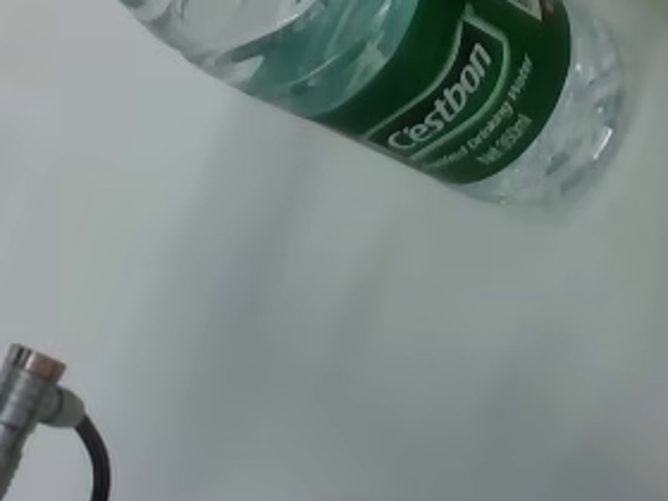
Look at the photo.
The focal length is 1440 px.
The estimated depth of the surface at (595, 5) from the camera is 40.2cm.
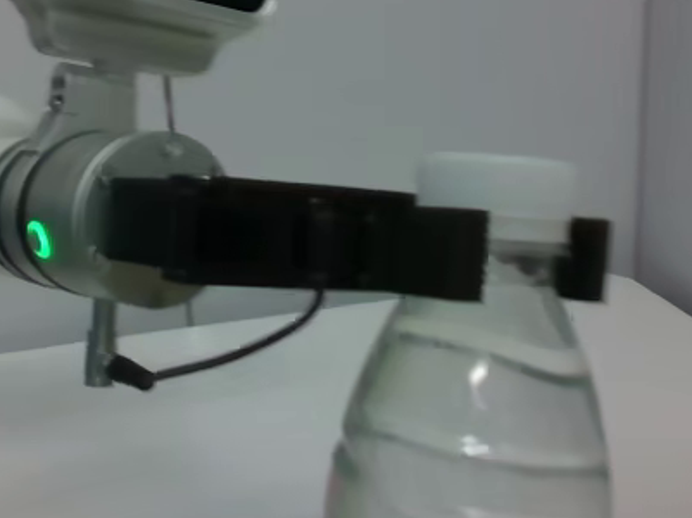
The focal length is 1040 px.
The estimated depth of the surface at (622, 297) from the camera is 79.6cm.
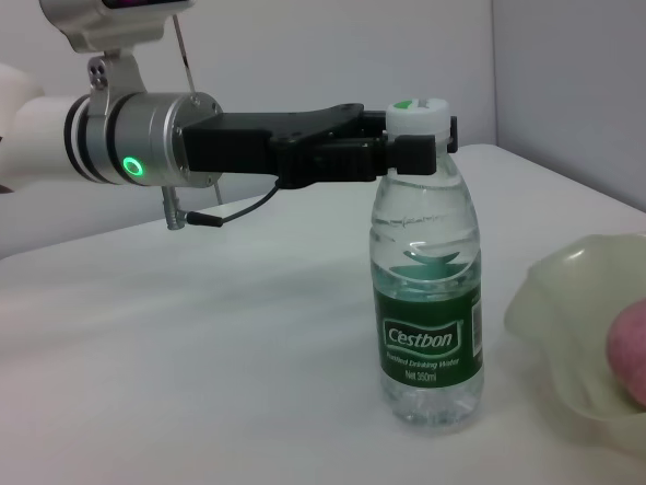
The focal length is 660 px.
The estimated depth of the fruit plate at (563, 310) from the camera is 41.1cm.
